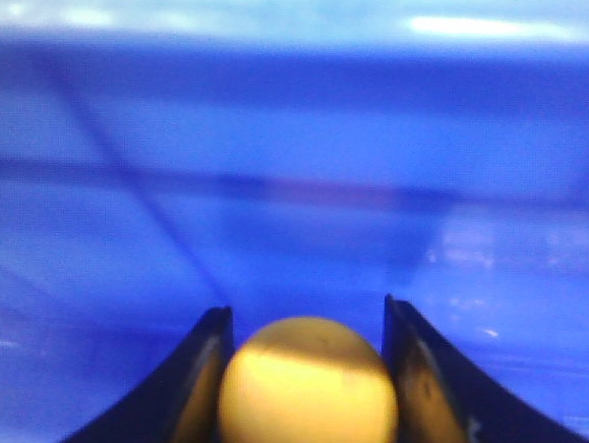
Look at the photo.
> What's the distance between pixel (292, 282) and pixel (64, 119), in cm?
6.8 centimetres.
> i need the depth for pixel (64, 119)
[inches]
3.0 inches.
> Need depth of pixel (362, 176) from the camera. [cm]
7.9 centimetres.
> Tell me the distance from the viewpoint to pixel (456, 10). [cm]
5.3 centimetres.
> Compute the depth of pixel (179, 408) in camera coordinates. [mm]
76 millimetres.
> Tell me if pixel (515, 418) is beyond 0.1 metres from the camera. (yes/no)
No.
